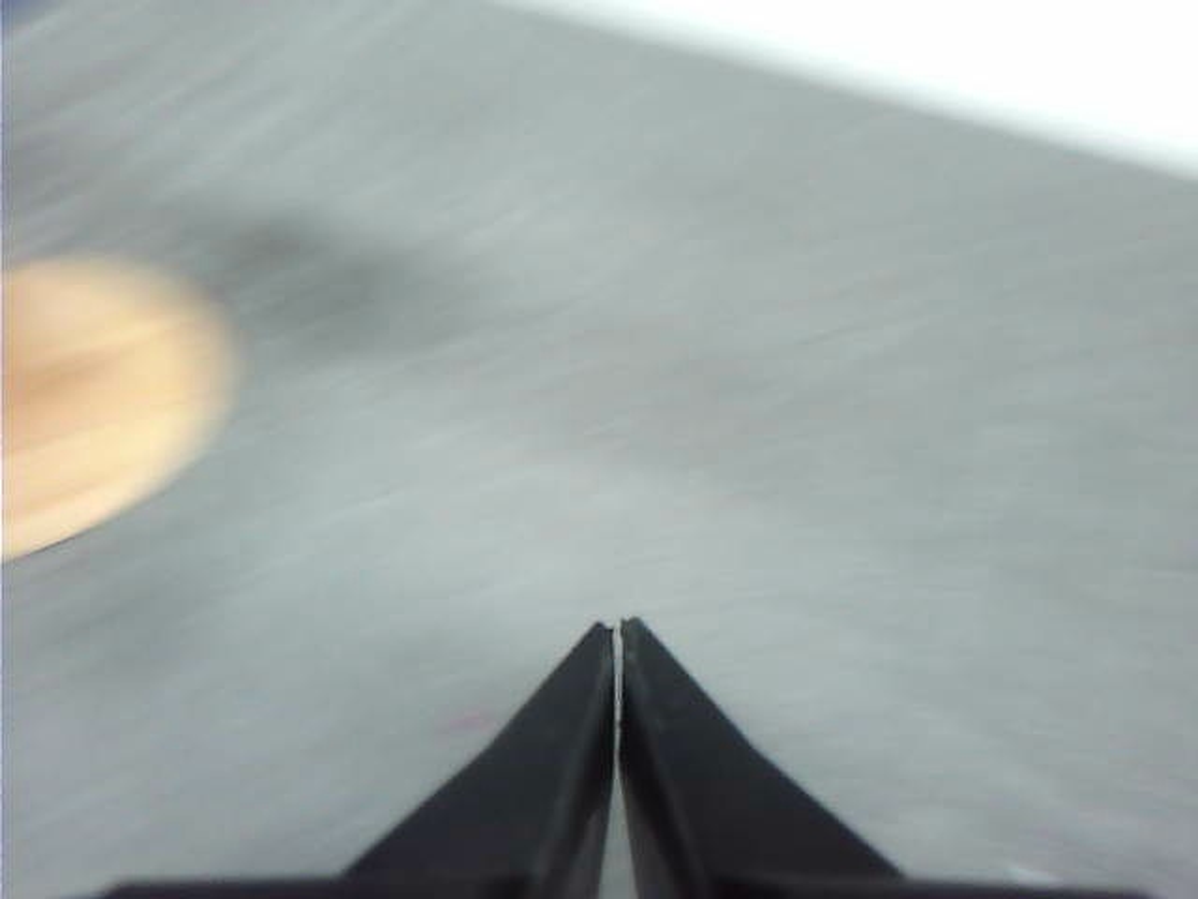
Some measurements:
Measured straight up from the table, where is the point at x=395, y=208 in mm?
0
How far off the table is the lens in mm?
280
